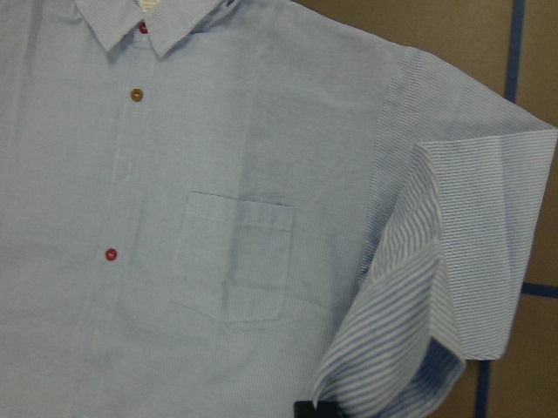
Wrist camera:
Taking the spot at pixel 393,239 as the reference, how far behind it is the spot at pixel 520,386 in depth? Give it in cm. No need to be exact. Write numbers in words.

Twelve centimetres.

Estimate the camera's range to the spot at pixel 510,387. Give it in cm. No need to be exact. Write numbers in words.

Thirty-four centimetres.

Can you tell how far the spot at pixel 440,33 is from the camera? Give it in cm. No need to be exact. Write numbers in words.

Thirty-seven centimetres.

